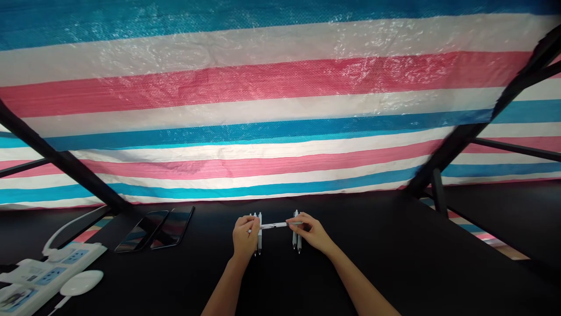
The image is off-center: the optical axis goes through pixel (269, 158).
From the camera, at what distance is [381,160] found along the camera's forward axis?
42.5 centimetres

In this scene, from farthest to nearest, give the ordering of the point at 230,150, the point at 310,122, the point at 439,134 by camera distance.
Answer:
1. the point at 439,134
2. the point at 230,150
3. the point at 310,122

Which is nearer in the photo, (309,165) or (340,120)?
(340,120)

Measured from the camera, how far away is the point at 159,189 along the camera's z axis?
47.8 cm

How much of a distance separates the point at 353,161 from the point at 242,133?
0.338 metres

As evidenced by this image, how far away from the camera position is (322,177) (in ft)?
1.411

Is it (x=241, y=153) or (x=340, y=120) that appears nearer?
(x=340, y=120)

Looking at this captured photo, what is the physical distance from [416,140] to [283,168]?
1.293 ft

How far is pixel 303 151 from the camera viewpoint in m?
0.360

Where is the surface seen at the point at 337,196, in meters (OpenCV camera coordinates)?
(0.281, 0.209, 0.570)

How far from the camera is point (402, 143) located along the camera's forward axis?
0.388 metres

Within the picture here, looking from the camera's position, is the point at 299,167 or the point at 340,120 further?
the point at 299,167

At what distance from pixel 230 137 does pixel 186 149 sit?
0.485ft

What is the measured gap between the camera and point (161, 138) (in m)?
0.328

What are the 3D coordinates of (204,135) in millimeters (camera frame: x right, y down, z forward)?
(-148, -70, 318)

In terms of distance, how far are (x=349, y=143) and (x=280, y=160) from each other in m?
0.185

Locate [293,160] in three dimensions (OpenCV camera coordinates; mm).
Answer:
(67, 6, 377)

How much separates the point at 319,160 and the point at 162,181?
477mm

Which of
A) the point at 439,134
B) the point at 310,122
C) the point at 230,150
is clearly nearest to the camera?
the point at 310,122

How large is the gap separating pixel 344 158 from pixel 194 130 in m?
0.404

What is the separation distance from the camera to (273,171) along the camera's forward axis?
39.6cm

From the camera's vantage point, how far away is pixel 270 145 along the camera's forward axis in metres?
0.347

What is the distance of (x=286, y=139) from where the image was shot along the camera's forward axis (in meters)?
0.330
